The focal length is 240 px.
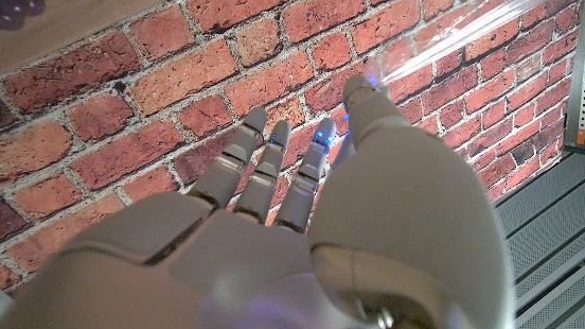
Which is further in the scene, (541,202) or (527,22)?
(541,202)

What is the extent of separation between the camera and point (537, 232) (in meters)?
1.319

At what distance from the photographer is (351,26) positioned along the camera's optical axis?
0.490 metres

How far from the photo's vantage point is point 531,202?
1.490 metres

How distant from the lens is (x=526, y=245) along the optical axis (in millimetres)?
1289

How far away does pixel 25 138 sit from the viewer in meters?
0.404

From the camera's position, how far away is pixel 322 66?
495 mm

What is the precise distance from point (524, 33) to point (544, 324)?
47.03 inches

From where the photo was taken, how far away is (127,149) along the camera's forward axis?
1.455ft

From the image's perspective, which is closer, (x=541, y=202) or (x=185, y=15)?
(x=185, y=15)

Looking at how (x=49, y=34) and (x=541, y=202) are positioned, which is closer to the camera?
(x=49, y=34)

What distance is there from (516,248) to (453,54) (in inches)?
53.83

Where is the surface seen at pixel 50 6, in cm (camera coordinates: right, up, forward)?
(-26.6, 16.0, 28.0)

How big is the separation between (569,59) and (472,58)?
431 mm

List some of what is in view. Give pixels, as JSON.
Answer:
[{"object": "taut strip", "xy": [460, 30]}]

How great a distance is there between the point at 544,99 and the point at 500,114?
0.656ft

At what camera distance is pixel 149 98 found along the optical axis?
432 millimetres

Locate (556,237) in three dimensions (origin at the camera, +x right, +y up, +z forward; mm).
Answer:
(1511, -384, 1255)
